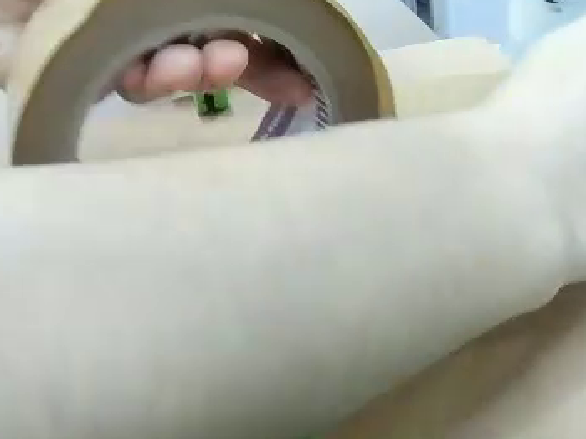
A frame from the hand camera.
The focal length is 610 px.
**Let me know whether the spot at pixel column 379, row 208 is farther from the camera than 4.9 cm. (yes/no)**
Yes.

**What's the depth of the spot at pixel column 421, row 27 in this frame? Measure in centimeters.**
58.5 cm or so.

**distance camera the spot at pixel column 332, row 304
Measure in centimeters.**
It's roughly 10.9 cm from the lens.

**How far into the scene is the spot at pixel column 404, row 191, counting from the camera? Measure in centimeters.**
Close to 12.5 cm.

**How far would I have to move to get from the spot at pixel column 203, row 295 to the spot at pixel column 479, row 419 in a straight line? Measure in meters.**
Looks like 0.111 m.

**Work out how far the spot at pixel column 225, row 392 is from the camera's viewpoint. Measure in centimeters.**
It's 9.8 cm away.

